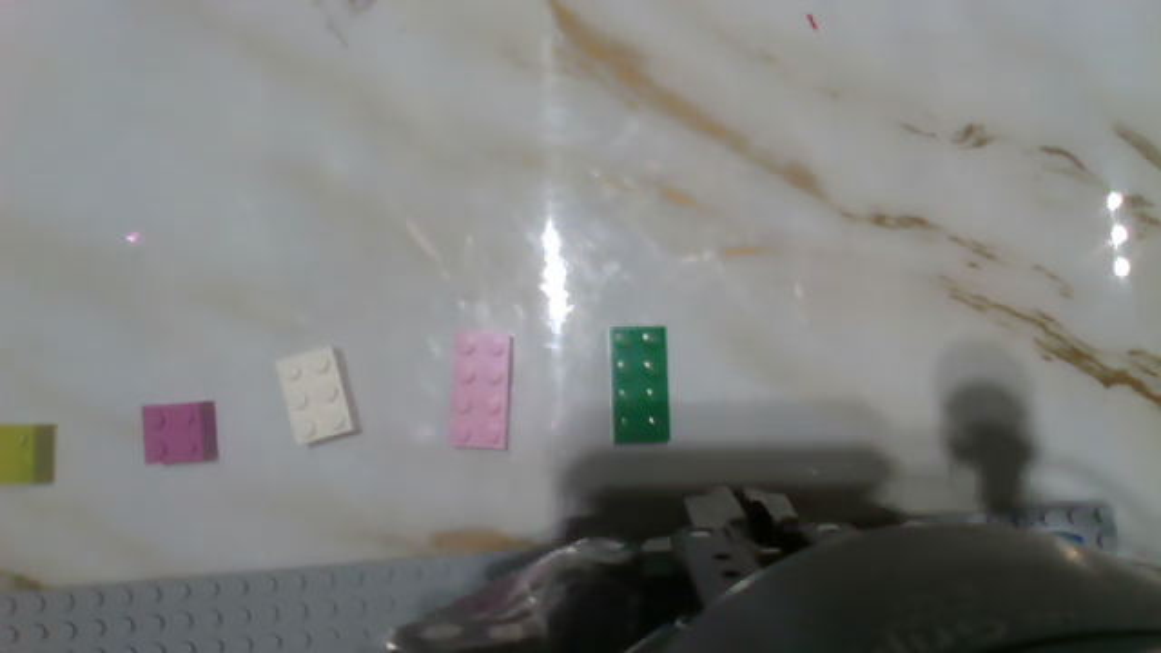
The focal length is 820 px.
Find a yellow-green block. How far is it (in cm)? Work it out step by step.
Location: (28, 452)
Opposite edges: (28, 425), (28, 485)
Size in the image = 485 - 425 = 60 px
Actual size ~ 1.6 cm
Depth = focal length * actual size / size in the image = 820 * 1.6 / 60 = 21.9 cm
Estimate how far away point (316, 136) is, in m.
0.235
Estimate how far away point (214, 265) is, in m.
0.231
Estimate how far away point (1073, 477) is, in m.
0.233
